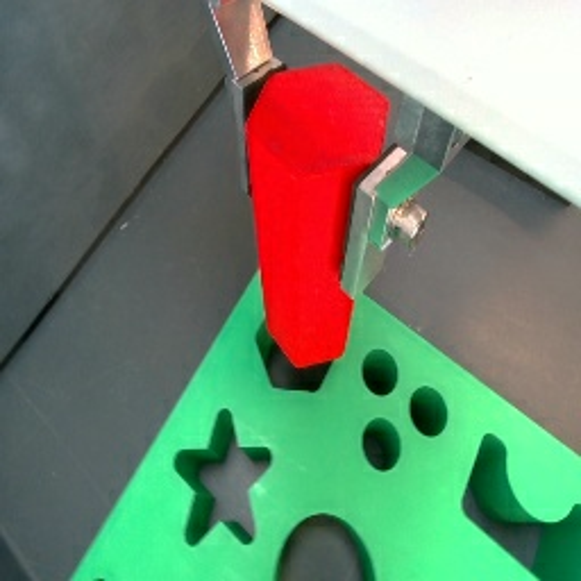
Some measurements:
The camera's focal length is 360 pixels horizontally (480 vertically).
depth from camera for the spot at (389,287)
around 28.7 centimetres

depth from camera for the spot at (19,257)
around 28.0 centimetres

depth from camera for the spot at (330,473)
around 19.7 centimetres

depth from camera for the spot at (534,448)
around 19.5 centimetres

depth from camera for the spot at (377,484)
around 19.4 centimetres

